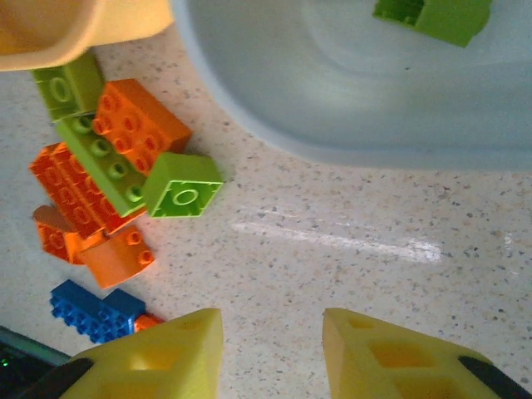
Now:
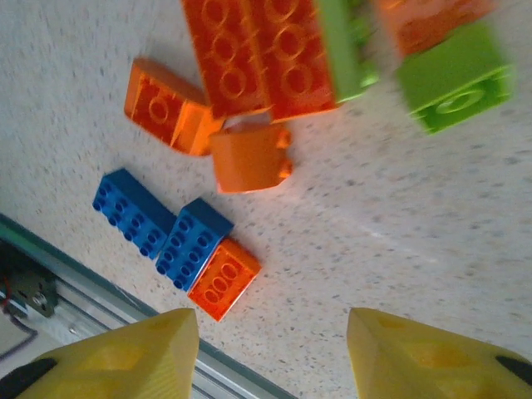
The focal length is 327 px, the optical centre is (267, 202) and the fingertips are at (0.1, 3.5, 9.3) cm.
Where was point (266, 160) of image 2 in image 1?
[123, 257]
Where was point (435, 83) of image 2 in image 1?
[156, 189]
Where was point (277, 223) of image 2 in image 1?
[166, 294]
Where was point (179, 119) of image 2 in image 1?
[67, 244]
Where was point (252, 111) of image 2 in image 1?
[97, 230]
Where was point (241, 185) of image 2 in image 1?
[116, 277]
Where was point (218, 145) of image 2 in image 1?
[86, 257]
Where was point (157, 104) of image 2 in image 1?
[54, 238]
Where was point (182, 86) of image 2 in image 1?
[59, 224]
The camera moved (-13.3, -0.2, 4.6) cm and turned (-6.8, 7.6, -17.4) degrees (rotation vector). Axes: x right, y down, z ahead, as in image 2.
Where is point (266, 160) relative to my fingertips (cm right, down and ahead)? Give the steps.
Same point in image 1: (123, 257)
Lens distortion: small
Corrected for the turn = (123, 257) rotated by (6.8, -7.6, 17.4) degrees = (64, 166)
Parallax in x = 64 - 266 = -202 px
Pixels from centre = 64 - 267 = -203 px
Depth = (focal length * move right - pixels from centre * move ahead) / parallax = (327 * (-13.3) - (-203) * 4.6) / (-202) = (-4349.1 - (-933.8)) / (-202) = -3415.3 / (-202) = 16.9 cm
Right of the camera = (x - centre x) * depth / focal length = (266 - 267) * 16.9 / 327 = -0.1 cm
Down from the camera = (y - centre y) * depth / focal length = (160 - 202) * 16.9 / 327 = -2.2 cm
Offset = (right, down, depth) - fingertips = (-0.1, -2.2, 16.9) - (0.1, 3.5, 9.3) = (-0.2, -5.7, 7.6) cm
Would closing now pinch that exact spot? no
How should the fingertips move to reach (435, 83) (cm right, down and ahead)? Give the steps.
Same point in image 1: (156, 189)
Lens distortion: small
Corrected for the turn = (156, 189) rotated by (6.8, -7.6, 17.4) degrees = (119, 106)
Parallax in x = 119 - 435 = -316 px
Pixels from centre = 119 - 267 = -148 px
Depth = (focal length * move right - pixels from centre * move ahead) / parallax = (327 * (-13.3) - (-148) * 4.6) / (-316) = (-4349.1 - (-680.8)) / (-316) = -3668.3 / (-316) = 11.6 cm
Right of the camera = (x - centre x) * depth / focal length = (435 - 267) * 11.6 / 327 = 6.0 cm
Down from the camera = (y - centre y) * depth / focal length = (83 - 202) * 11.6 / 327 = -4.2 cm
Offset = (right, down, depth) - fingertips = (6.0, -4.2, 11.6) - (0.1, 3.5, 9.3) = (5.9, -7.7, 2.3) cm
Would closing now pinch that exact spot? no
